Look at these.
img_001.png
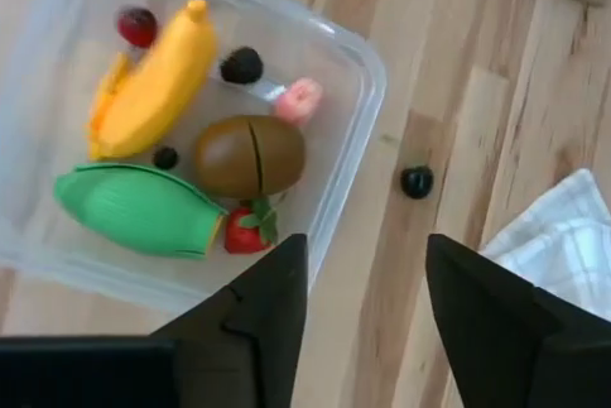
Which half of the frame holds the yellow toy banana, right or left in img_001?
Left
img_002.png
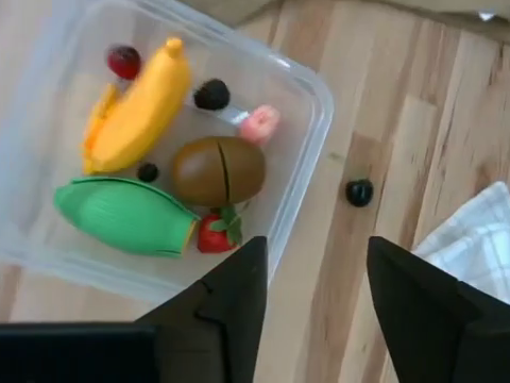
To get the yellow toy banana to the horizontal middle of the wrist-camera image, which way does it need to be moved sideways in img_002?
Right
